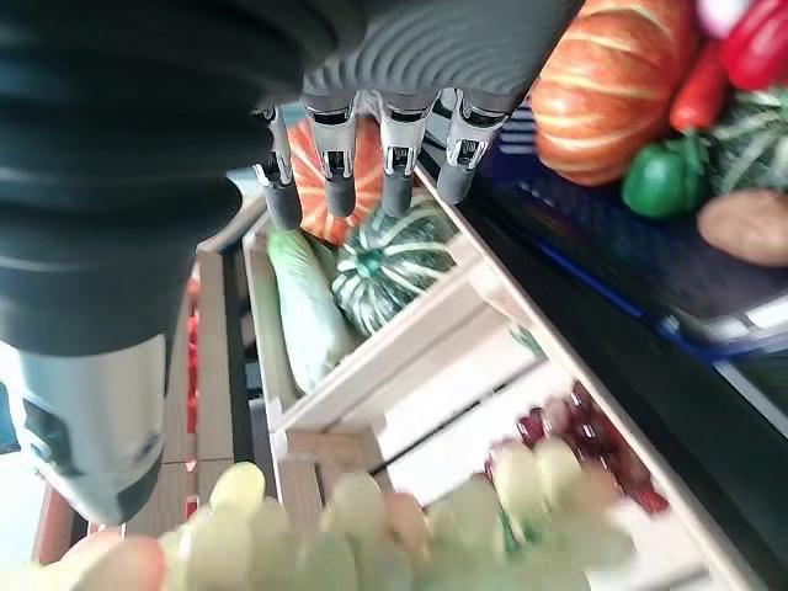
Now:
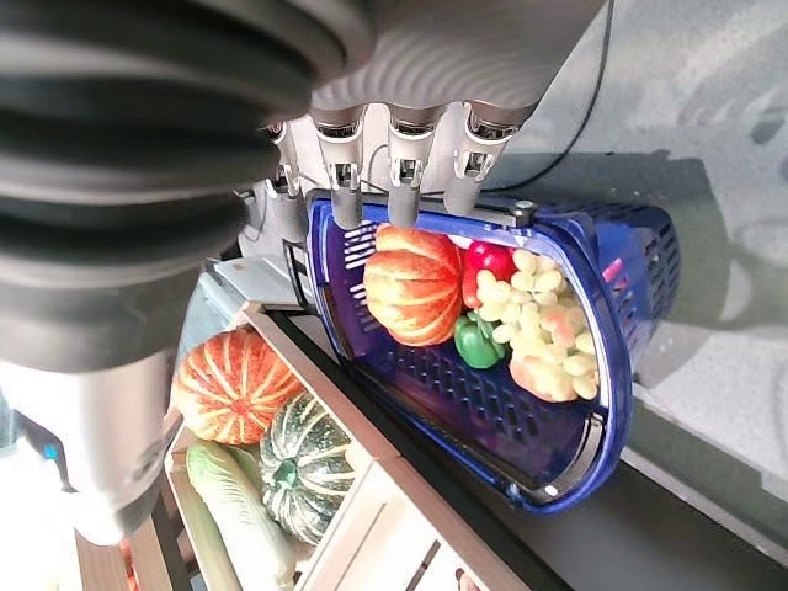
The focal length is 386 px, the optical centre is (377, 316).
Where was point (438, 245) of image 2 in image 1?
[677, 18]
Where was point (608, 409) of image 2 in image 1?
out of view
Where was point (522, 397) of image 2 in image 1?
[708, 255]
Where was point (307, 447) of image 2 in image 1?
[403, 236]
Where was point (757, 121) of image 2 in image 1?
out of view
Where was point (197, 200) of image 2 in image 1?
on the gripper
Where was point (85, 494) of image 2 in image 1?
on the gripper
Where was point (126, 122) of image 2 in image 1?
on the gripper
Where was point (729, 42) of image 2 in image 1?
out of view
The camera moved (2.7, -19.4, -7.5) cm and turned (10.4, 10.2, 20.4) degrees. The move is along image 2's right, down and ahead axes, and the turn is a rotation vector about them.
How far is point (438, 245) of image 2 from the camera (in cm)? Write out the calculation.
Same point in image 1: (677, 18)
Lens distortion: small
Corrected for the turn = (677, 18) rotated by (-10.4, -10.2, -20.4) degrees = (470, 79)
Shift in y = 79 - 245 = -166 px
Pixels from centre = 79 - 316 = -237 px
Depth = (focal length × move down - pixels from centre × move ahead) / shift = (386 × (-19.4) - (-237) × (-7.5)) / (-166) = (-7488.4 - 1777.5) / (-166) = -9265.9 / (-166) = 55.8 cm
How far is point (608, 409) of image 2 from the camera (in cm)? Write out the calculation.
Same point in image 1: out of view, so can't triangulate
Depth ≈ 31.9 cm
